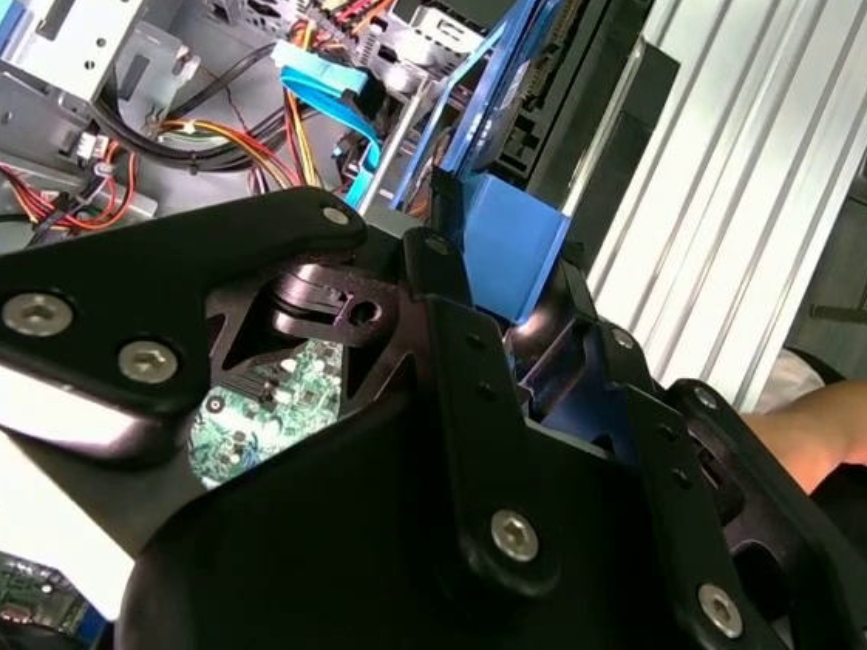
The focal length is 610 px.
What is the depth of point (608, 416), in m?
0.102
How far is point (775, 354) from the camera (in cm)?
51.3
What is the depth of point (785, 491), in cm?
9.9
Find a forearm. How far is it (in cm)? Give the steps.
Location: (847, 422)
Opposite edges: (823, 388), (850, 463)
Apparent span = sqrt((850 - 823)**2 + (463 - 388)**2) = 80 px
Physical span ~ 7.1 cm
Distance from the camera = focal length * physical span / apparent span = 610 * 7.1 / 80 = 54.1 cm
